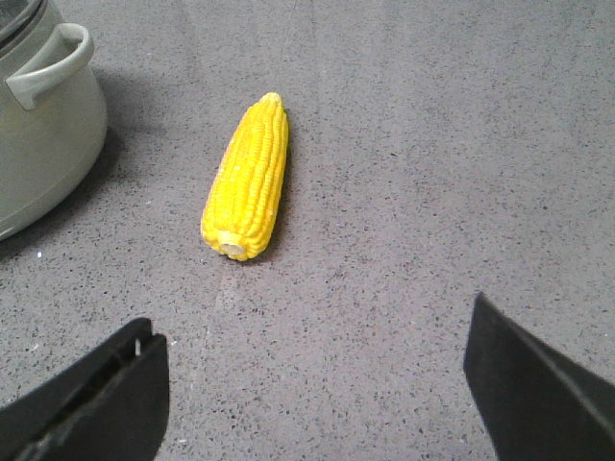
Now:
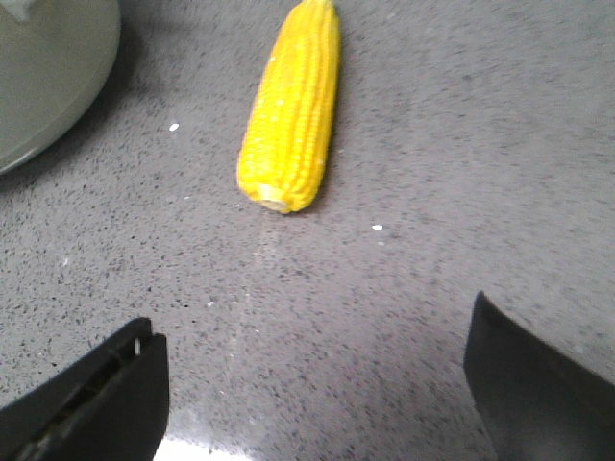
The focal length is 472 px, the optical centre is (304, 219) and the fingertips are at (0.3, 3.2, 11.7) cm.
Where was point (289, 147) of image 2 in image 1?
[244, 200]
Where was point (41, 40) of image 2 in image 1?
[41, 126]
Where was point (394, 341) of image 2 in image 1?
[340, 360]
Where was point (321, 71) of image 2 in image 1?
[272, 147]
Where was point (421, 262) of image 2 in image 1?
[361, 294]
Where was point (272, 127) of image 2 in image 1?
[230, 185]
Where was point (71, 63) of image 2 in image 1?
[63, 148]
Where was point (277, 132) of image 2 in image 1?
[234, 188]
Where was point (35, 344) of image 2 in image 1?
[4, 391]
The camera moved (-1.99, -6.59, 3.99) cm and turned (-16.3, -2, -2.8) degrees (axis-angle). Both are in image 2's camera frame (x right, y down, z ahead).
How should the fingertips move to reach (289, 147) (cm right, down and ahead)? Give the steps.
In image 1: (244, 200)
Lens distortion: small
With the camera's turn undone = (244, 200) rotated by (16.3, 2, 2.8) degrees = (262, 58)
Disparity in y = 58 - 147 = -89 px
Pixels from centre = 58 - 219 = -161 px
Depth = (focal length * move down - pixels from centre * move ahead) / disparity = (472 * (-6.59) - (-161) * 3.99) / (-89) = (-3110.48 - (-642.39)) / (-89) = -2468.09 / (-89) = 27.7 cm
Right of the camera = (x - centre x) * depth / focal length = (289 - 304) * 27.7 / 472 = -0.9 cm
Down from the camera = (y - centre y) * depth / focal length = (147 - 219) * 27.7 / 472 = -4.2 cm
Offset = (right, down, depth) - fingertips = (-0.9, -4.2, 27.7) - (0.3, 3.2, 11.7) = (-1.2, -7.4, 16.0) cm
Is that point where the fingertips would close? no
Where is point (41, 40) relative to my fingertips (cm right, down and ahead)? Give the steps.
In image 1: (41, 126)
Lens distortion: small
With the camera's turn undone = (41, 126) rotated by (16.3, 2, 2.8) degrees = (44, -37)
Disparity in y = -37 - 40 = -77 px
Pixels from centre = -37 - 219 = -256 px
Depth = (focal length * move down - pixels from centre * move ahead) / disparity = (472 * (-6.59) - (-256) * 3.99) / (-77) = (-3110.48 - (-1021.44)) / (-77) = -2089.04 / (-77) = 27.1 cm
Right of the camera: about -14.9 cm
Down from the camera: about -10.1 cm
Offset = (right, down, depth) - fingertips = (-14.9, -10.1, 27.1) - (0.3, 3.2, 11.7) = (-15.2, -13.3, 15.4) cm
Is that point where the fingertips would close? no
